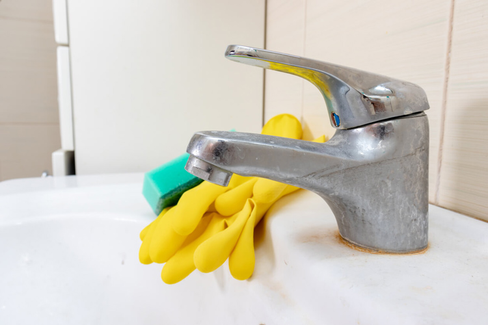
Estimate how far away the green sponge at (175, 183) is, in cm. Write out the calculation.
Edge pixels: (152, 210), (203, 180)
Real size ≈ 7.0 cm
Size in pixels = √((203 - 152)² + (210 - 180)²) = 59 px
Focal length ≈ 330 px
Depth = focal length × real size / size in pixels = 330 × 7.0 / 59 = 39.2 cm
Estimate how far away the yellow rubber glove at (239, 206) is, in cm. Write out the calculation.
Edge pixels: (141, 263), (302, 128)
Real size ≈ 19.3 cm
Size in pixels = √((302 - 141)² + (263 - 128)²) = 210 px
Depth = focal length × real size / size in pixels = 330 × 19.3 / 210 = 30.3 cm
